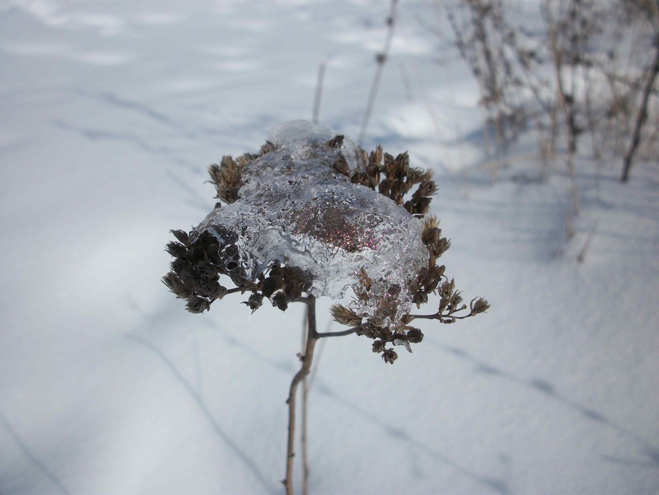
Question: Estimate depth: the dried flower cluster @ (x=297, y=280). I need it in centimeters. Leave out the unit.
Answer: 13.8

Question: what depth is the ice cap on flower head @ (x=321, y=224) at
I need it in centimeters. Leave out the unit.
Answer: 13.9

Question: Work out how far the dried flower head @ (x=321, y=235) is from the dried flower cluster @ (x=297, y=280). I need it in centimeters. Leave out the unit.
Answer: 1.2

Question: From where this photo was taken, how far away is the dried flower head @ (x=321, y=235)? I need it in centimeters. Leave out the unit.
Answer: 13.7

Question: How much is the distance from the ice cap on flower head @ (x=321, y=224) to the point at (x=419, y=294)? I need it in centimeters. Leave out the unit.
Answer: 2.9

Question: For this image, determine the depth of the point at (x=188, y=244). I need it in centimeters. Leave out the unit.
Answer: 14.4

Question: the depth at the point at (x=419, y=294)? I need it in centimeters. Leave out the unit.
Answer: 14.3

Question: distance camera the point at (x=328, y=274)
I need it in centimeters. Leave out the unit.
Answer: 13.9

